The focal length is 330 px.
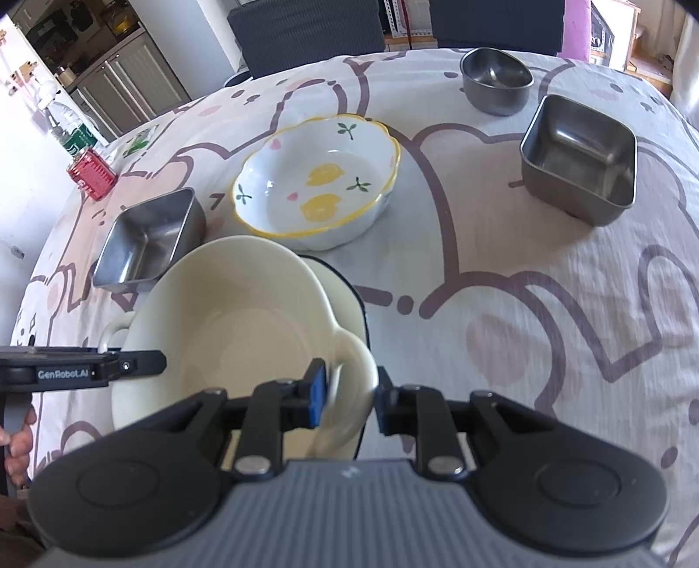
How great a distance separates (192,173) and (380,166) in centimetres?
26.2

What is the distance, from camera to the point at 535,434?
5.9 cm

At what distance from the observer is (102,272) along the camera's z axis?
0.290m

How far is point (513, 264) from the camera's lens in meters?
0.227

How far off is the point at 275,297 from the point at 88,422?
292 millimetres

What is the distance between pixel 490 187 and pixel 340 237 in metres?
0.143

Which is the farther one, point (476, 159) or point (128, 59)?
point (128, 59)

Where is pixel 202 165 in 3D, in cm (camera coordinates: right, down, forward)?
(-19.7, -16.1, 38.6)

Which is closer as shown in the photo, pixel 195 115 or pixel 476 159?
pixel 476 159

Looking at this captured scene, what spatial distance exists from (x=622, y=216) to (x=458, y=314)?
0.643 ft

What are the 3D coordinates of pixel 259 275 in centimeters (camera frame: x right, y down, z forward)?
(-5.3, -0.5, 18.8)

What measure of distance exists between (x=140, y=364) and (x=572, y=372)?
0.287 metres

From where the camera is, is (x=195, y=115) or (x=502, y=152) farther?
(x=195, y=115)

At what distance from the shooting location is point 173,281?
0.195 meters

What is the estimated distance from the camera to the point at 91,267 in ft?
1.177

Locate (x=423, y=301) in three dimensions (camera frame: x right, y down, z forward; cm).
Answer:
(5.3, 1.3, 23.1)

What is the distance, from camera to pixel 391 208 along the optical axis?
0.276 m

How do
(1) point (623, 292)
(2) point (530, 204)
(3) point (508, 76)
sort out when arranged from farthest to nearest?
(3) point (508, 76) > (2) point (530, 204) > (1) point (623, 292)

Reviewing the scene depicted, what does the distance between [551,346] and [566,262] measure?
0.072 meters

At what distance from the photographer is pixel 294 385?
0.316 feet

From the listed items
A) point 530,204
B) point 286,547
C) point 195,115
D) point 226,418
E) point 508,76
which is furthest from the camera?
point 195,115

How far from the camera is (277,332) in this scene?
188 mm

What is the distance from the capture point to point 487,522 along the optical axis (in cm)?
3.8
